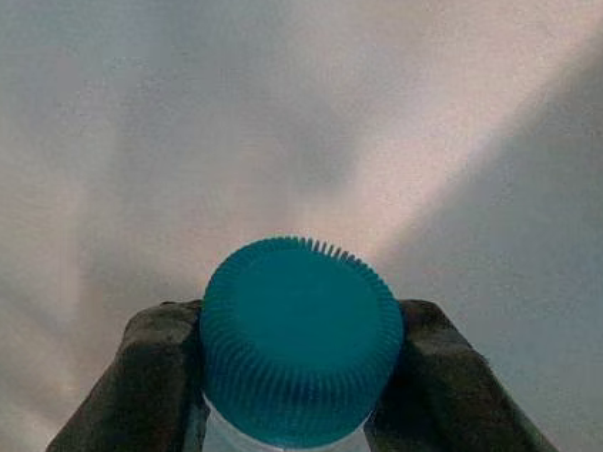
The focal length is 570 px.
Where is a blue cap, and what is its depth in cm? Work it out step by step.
Position in the image: (301, 321)
Endpoints: (249, 433), (337, 248)
Apparent size = √((337 − 249)² + (433 − 248)²) = 205 px
Real size ≈ 3.1 cm
Depth = focal length × real size / apparent size = 570 × 3.1 / 205 = 8.6 cm
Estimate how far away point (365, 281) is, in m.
0.085
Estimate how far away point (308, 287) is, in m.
0.083
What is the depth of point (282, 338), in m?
0.078
